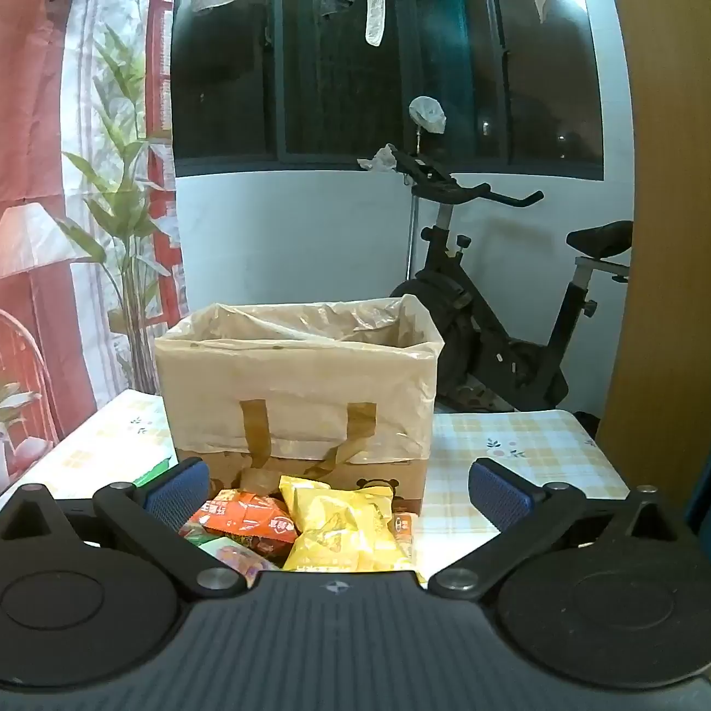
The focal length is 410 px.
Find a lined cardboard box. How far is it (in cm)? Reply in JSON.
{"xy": [298, 383], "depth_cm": 39.5}
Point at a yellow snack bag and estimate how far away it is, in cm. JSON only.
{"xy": [342, 525], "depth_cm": 34.0}
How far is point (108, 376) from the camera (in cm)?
79.2
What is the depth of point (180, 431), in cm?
43.6
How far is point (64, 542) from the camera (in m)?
0.06
